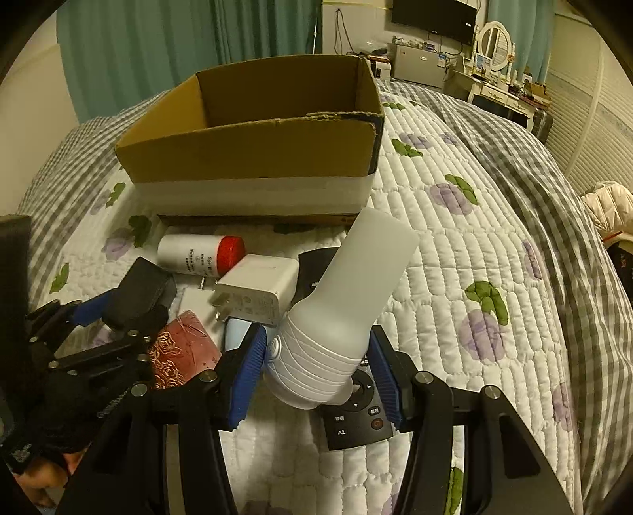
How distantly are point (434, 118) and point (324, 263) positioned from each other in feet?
1.19

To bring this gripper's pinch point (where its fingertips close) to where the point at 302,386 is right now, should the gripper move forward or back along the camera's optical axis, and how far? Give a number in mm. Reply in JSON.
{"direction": "back", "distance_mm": 31}

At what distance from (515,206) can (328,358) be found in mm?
274

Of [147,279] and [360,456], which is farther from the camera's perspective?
[147,279]

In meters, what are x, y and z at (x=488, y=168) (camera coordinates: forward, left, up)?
(0.248, -0.229, 0.130)

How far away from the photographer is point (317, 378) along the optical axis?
98 millimetres

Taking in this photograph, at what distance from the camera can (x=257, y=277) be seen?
0.548ft

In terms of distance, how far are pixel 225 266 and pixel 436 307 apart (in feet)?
0.55

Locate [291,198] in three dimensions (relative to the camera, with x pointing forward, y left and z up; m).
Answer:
(0.182, 0.019, 0.052)

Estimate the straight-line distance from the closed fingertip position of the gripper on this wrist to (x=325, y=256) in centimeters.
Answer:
7.9

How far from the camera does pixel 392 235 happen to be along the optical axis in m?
0.10

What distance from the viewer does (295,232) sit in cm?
22.5

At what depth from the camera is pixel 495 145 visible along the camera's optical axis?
0.27 metres

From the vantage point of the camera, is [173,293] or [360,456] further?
[173,293]

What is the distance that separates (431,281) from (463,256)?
0.137 feet

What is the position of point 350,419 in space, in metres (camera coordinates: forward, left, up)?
(0.128, -0.021, -0.094)

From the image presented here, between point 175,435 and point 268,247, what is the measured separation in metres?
0.17

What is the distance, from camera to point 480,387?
0.13 m

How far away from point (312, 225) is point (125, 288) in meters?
0.17

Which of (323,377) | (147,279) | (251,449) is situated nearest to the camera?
(323,377)

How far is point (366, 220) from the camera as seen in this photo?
0.357ft

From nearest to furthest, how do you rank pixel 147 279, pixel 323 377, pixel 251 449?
1. pixel 323 377
2. pixel 251 449
3. pixel 147 279

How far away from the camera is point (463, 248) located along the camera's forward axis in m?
0.19

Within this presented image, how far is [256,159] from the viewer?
0.15m

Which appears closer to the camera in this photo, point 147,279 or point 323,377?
point 323,377

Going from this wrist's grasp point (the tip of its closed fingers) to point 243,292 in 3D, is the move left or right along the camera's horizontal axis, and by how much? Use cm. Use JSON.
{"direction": "left", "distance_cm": 5.0}

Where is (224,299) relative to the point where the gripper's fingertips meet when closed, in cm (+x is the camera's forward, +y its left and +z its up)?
(3.3, 6.6, 1.3)
